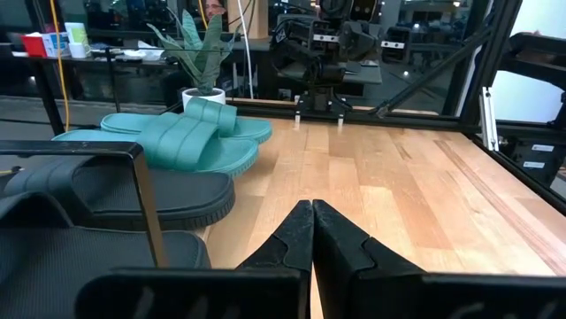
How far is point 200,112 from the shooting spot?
40.8 cm

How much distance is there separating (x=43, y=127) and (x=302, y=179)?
12.199 feet

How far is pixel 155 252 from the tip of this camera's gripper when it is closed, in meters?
0.08

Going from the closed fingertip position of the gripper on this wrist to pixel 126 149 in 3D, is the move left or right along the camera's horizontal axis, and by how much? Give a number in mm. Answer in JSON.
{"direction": "left", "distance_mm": 74}

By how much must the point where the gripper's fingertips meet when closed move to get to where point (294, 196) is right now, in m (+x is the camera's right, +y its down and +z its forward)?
(0.004, 0.031, 0.320)

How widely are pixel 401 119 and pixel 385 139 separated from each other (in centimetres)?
11.9

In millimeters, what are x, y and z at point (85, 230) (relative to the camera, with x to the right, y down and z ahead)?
(-164, 55, 232)

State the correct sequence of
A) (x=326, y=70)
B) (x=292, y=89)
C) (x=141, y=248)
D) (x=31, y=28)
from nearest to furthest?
(x=141, y=248), (x=326, y=70), (x=292, y=89), (x=31, y=28)

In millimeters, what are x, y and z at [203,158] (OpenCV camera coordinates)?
(-100, -6, 349)

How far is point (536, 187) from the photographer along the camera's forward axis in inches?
18.69

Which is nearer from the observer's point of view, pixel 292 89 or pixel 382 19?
pixel 382 19

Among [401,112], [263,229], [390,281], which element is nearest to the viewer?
[390,281]

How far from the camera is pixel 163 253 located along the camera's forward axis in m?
0.15

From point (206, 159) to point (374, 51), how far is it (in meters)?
0.35

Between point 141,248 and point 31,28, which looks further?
point 31,28

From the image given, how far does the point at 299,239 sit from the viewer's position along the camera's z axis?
71 millimetres

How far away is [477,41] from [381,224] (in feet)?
1.70

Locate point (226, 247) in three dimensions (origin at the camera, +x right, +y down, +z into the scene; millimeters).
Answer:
(-67, 97, 329)

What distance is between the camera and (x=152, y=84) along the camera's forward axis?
3230mm

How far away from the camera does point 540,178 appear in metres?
0.72

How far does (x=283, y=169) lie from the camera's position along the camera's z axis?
0.51 metres

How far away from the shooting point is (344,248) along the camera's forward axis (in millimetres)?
67

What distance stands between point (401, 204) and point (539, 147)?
1.763 ft

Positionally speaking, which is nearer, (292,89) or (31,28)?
(292,89)

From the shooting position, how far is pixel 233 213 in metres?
0.39

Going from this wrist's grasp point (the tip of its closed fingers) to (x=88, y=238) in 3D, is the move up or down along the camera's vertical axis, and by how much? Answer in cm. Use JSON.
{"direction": "down", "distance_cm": 4.1}

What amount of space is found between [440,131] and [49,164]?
768mm
